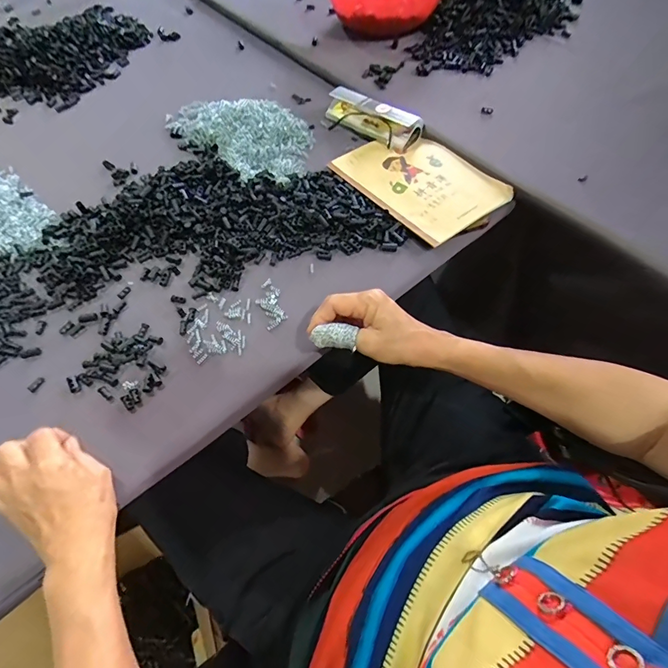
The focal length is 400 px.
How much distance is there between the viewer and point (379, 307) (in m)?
0.363

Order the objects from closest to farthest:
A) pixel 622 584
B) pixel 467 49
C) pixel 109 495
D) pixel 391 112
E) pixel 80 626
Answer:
pixel 622 584
pixel 80 626
pixel 109 495
pixel 391 112
pixel 467 49

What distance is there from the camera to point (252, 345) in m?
0.425

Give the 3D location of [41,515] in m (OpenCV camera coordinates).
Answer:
(-0.227, 0.141, 0.307)

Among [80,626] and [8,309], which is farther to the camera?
[8,309]

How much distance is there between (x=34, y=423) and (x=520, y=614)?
44.7cm

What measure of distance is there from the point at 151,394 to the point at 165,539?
0.546 feet

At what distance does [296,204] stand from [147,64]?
53.4 centimetres

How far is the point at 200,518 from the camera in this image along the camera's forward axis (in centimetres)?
45.4

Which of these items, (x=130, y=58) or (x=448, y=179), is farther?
(x=130, y=58)

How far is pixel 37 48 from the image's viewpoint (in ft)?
2.397

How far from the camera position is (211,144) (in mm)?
603

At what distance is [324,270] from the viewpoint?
47.6cm

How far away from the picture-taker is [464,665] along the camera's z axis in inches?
8.54

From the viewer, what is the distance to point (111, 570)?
0.992ft

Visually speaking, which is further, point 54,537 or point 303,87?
point 303,87

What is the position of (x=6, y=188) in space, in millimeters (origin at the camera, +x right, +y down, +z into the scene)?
(-479, -213, 581)

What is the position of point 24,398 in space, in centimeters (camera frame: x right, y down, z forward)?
(-32.2, 6.7, 41.3)

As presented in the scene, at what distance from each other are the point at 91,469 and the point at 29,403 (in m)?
0.132

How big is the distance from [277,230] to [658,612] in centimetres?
46.8

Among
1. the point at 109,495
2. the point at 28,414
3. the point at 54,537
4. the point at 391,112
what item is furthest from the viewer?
the point at 391,112

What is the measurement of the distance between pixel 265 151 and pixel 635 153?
0.811 m

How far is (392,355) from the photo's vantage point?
371 mm
